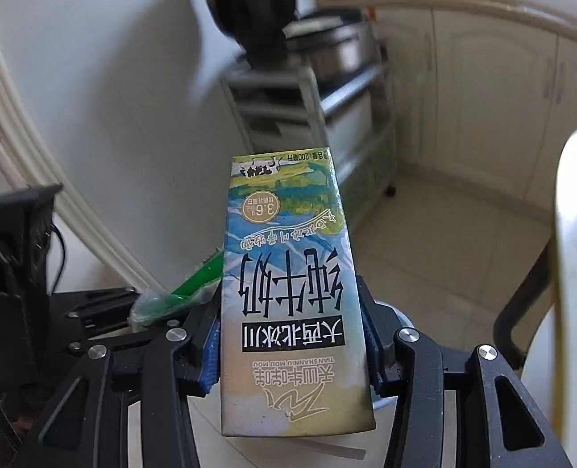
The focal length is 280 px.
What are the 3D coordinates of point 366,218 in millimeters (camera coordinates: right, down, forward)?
(286, -55, 991)

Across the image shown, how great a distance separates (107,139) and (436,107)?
0.98 meters

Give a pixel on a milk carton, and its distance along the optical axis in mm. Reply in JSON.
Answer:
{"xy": [289, 287], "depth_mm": 93}

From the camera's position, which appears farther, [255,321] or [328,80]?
[328,80]

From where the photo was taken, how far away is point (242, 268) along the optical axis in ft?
0.32

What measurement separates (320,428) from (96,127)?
0.67 m

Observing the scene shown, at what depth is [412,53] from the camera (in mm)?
677

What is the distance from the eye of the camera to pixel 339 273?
0.09 metres

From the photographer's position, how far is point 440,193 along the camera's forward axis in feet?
3.16

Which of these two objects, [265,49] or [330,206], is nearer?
[330,206]

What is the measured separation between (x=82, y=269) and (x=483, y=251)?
1.73 m

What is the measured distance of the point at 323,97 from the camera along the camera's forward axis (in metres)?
0.55

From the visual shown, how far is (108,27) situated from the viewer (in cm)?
37.5

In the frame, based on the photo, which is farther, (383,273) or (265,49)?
(383,273)

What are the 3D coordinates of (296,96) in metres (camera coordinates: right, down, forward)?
(0.016, -0.297, 0.544)

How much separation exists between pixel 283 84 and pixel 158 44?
1.066ft

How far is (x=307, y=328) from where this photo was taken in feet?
0.28

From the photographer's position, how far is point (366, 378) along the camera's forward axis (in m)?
0.07
